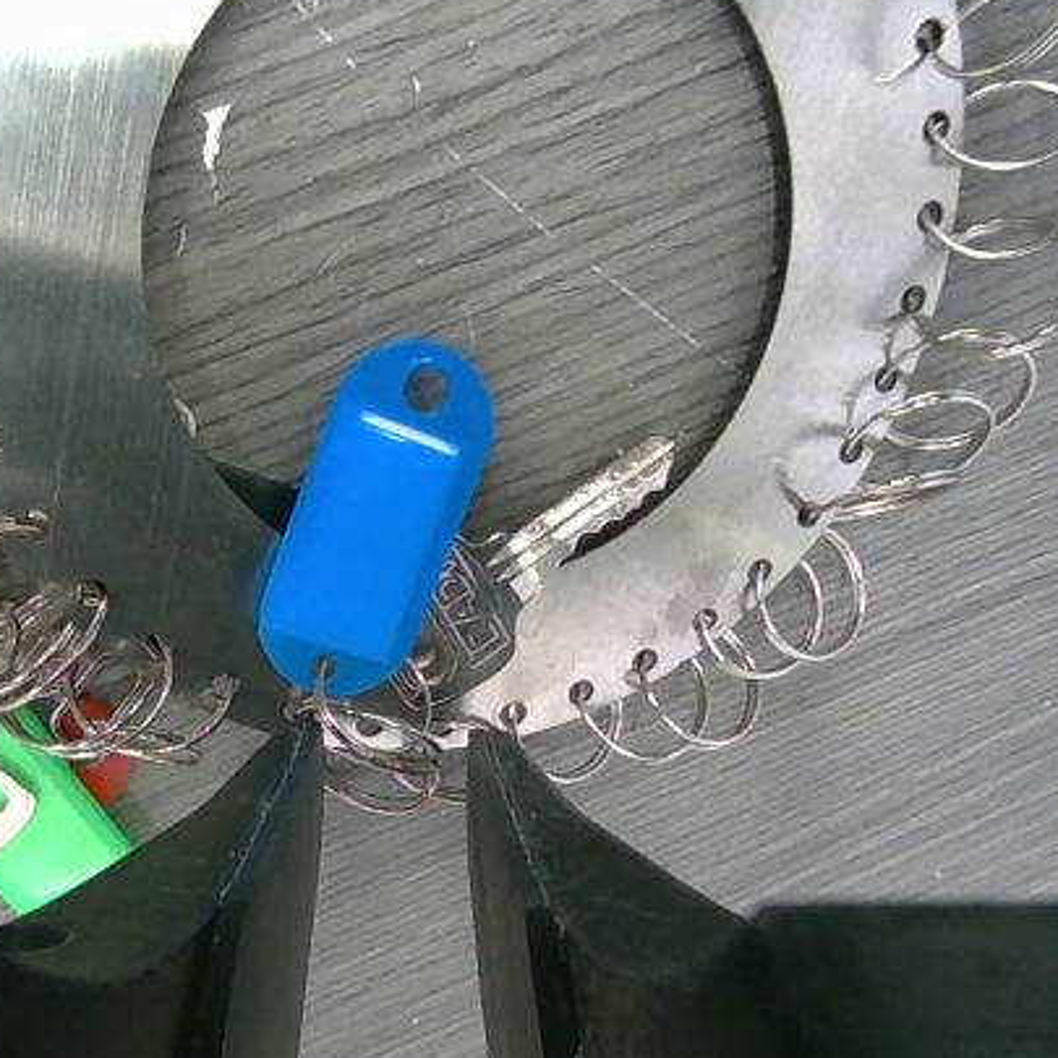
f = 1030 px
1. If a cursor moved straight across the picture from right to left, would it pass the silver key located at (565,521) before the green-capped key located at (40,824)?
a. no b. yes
b
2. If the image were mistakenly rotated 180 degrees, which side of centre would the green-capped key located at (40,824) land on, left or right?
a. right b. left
a
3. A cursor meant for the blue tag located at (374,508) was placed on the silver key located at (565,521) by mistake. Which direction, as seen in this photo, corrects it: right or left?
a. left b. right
a
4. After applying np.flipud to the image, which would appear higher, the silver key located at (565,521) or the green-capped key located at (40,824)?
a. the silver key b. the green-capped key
b
